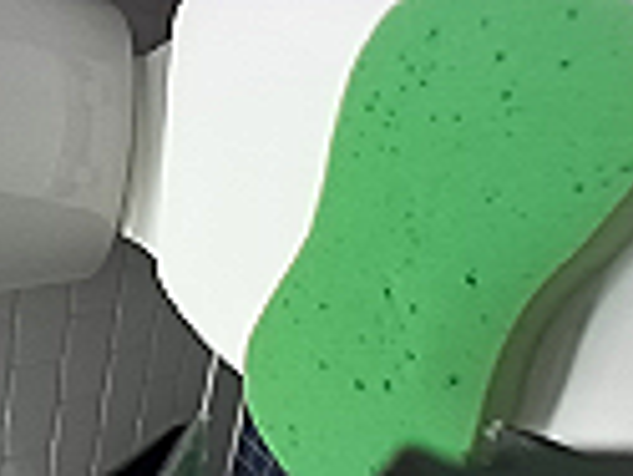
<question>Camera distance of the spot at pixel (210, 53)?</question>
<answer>379 mm</answer>
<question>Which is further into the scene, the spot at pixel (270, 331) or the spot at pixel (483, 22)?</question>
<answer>the spot at pixel (270, 331)</answer>
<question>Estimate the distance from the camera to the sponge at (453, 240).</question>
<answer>177 mm</answer>
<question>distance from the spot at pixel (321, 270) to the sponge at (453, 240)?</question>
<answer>64 mm</answer>
